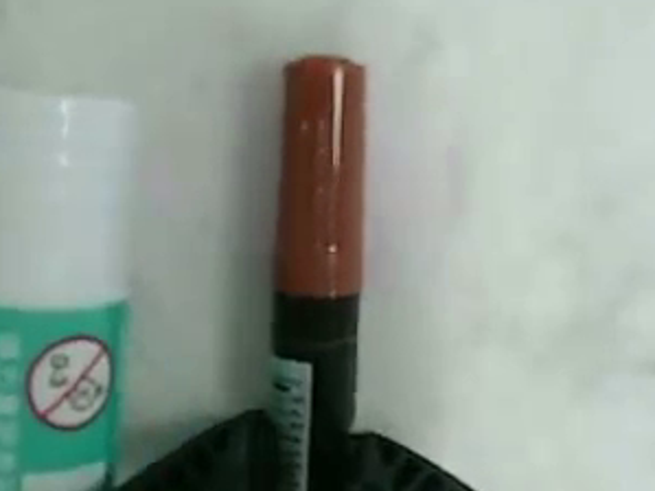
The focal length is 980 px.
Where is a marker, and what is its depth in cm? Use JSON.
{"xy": [325, 121], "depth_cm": 11.6}
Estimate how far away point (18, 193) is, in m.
0.11
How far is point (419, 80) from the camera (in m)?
0.12
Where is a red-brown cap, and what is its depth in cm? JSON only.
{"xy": [318, 244], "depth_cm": 11.9}
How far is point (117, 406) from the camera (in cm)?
12.0
